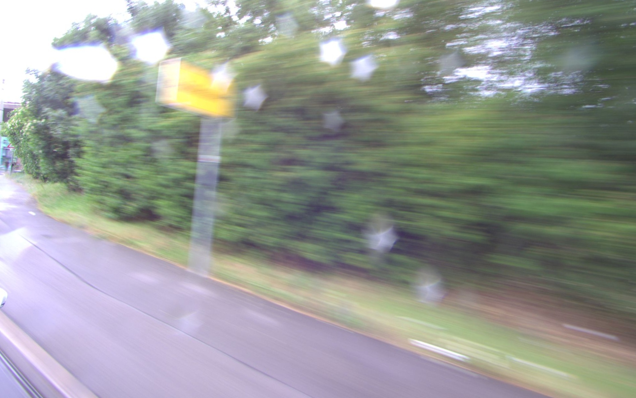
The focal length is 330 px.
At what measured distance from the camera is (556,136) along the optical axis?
3833mm

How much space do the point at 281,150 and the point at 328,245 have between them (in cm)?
162

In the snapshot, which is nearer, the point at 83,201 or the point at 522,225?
the point at 522,225

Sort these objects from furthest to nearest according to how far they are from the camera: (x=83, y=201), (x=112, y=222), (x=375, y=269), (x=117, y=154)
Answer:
(x=83, y=201) → (x=112, y=222) → (x=117, y=154) → (x=375, y=269)

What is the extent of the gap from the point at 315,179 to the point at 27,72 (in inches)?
568

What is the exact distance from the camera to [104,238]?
6.96 meters

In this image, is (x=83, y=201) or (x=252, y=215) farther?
(x=83, y=201)

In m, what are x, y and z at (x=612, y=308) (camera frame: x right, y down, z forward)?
(3.40, 1.21, 3.80)

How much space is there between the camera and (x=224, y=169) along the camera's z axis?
21.5ft

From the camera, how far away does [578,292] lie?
4.08 metres

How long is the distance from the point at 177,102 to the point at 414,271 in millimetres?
4175

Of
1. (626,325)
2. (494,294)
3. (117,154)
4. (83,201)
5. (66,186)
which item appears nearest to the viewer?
(626,325)

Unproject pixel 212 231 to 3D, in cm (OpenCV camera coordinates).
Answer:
(-197, 58, 622)

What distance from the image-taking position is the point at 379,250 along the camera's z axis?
5.14m

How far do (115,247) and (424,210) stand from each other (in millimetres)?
5672

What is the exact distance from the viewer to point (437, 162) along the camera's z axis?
174 inches

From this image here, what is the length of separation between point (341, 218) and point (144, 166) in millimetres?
5147

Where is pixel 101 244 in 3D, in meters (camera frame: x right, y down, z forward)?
(-4.30, 0.86, 6.58)

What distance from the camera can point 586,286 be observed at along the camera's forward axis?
4.26 m

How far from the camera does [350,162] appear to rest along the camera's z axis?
483 cm

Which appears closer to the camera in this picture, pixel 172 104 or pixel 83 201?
pixel 172 104

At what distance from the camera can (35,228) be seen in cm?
745

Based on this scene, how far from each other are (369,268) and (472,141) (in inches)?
91.1
